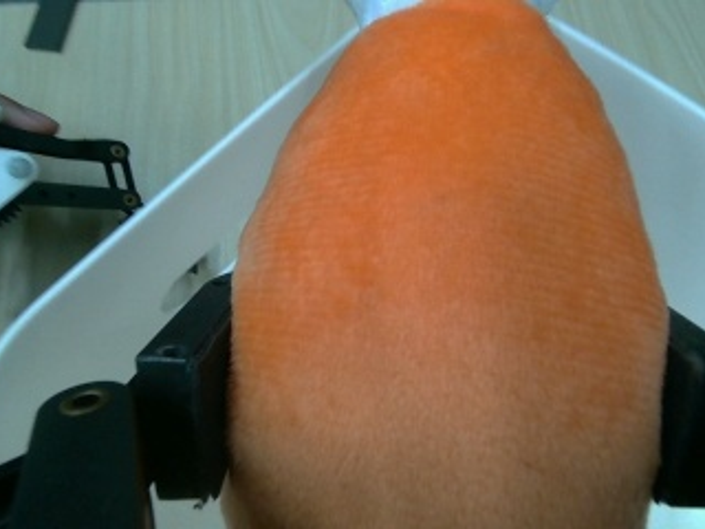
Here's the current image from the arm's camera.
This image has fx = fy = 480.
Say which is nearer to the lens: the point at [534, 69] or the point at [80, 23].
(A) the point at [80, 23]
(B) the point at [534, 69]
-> (B)
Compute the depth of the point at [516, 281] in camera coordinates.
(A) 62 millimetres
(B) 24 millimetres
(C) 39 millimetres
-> (A)
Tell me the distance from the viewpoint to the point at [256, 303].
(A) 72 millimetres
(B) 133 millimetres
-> (A)
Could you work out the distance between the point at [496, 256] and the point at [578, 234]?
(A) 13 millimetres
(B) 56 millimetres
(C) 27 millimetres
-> (A)
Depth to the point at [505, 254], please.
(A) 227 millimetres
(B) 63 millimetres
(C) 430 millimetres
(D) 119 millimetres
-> (B)
